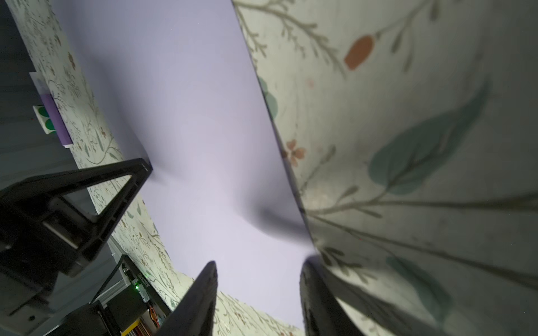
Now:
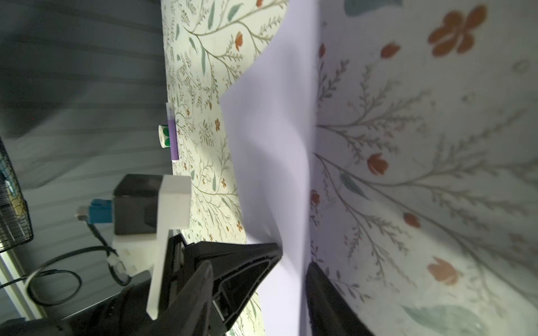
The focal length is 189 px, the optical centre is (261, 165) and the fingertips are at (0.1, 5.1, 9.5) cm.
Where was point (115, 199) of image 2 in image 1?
out of view
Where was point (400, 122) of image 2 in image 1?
out of view
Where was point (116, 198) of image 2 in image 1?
out of view
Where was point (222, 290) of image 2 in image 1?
[60, 208]
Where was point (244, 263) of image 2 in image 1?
[90, 177]
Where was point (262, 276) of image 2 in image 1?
[129, 194]
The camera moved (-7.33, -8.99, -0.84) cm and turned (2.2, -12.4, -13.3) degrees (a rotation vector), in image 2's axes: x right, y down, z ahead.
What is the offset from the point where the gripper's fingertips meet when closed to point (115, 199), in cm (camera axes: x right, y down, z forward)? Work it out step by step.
Match in image 1: out of view, so can't triangulate
Estimated depth: about 11.2 cm
Right of the camera = (x - centre x) * depth / focal length = (115 - 261) * 11.2 / 189 = -8.7 cm
Down from the camera = (y - centre y) * depth / focal length = (199 - 165) * 11.2 / 189 = 2.0 cm
Offset = (right, down, depth) - fingertips = (-8.7, 2.0, 11.2) - (0.1, 5.1, 9.5) = (-8.8, -3.1, 1.7) cm
Between the fingers? no
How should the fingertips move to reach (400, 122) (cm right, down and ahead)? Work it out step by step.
Match in image 1: out of view, so can't triangulate
Estimated depth: about 9.7 cm
Right of the camera: about 7.2 cm
Down from the camera: about -2.0 cm
Offset = (right, down, depth) - fingertips = (7.2, -2.0, 9.7) - (0.1, 5.1, 9.5) = (7.1, -7.1, 0.2) cm
Between the fingers? no
